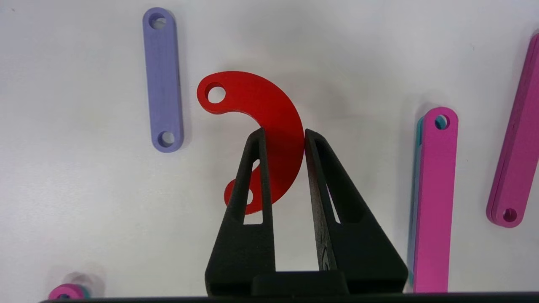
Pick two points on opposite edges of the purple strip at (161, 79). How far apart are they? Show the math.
Real size ≈ 2.0 cm
Edges: (146, 81), (179, 78)
Size in pixels = √((179 − 146)² + (81 − 78)²) = 33 px
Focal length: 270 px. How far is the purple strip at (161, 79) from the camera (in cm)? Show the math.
Distance = focal length × real size / size in pixels = 270 × 2.0 / 33 = 16.4 cm
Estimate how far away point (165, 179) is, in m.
0.17
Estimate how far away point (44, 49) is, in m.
0.17
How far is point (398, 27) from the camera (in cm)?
17.4
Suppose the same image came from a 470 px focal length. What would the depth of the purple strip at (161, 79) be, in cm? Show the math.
Distance = focal length × real size / size in pixels = 470 × 2.0 / 33 = 28.5 cm
